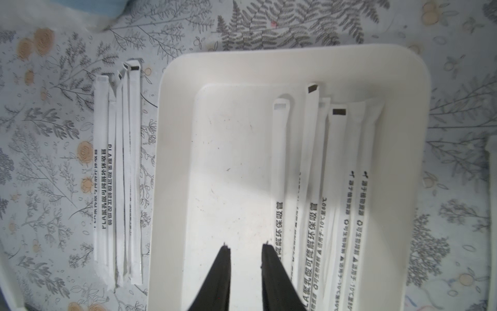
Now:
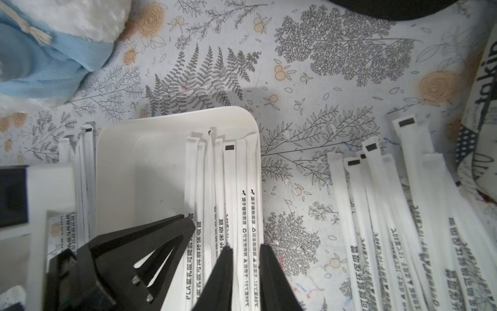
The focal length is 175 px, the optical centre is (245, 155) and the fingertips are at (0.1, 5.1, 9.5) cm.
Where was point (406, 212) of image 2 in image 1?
out of view
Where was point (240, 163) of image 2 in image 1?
[352, 134]
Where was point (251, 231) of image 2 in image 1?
[356, 224]
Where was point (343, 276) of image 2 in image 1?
[474, 297]
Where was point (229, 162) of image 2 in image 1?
[336, 131]
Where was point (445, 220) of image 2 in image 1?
out of view
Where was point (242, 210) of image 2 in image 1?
[347, 196]
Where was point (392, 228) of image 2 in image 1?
out of view
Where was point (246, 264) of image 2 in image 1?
[342, 263]
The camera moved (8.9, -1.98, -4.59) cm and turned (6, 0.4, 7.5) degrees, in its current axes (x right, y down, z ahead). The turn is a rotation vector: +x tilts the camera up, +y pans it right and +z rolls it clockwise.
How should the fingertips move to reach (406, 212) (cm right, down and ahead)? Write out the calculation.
In image 1: out of view, so can't triangulate
Estimated depth ≈ 14.7 cm
Right of the camera ≈ 13.6 cm
Down from the camera ≈ 4.5 cm
From the fingertips = (right, down, depth) - fingertips = (13.6, 4.5, 14.7) - (0.1, 5.1, 9.5) = (13.5, -0.6, 5.2) cm
If I closed now, would that point be between the fingertips? no
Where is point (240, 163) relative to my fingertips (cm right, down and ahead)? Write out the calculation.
In image 1: (352, 134)
Lens distortion: small
Corrected for the turn = (352, 134) rotated by (-6, -0.4, -7.5) degrees = (347, 139)
Shift in x = 347 - 240 = 107 px
Pixels from centre = 347 - 245 = 102 px
Depth = (focal length · move right - pixels from centre · move ahead) / shift = (175 · 8.9 - 102 · (-4.59)) / 107 = (1557.5 - (-468.18)) / 107 = 2025.68 / 107 = 18.9 cm
Right of the camera = (x - centre x) · depth / focal length = (240 - 245) · 18.9 / 175 = -0.5 cm
Down from the camera = (y - centre y) · depth / focal length = (163 - 155) · 18.9 / 175 = 0.9 cm
From the fingertips = (right, down, depth) - fingertips = (-0.5, 0.9, 18.9) - (0.1, 5.1, 9.5) = (-0.6, -4.2, 9.4) cm
If I closed now, would that point be between the fingertips? no
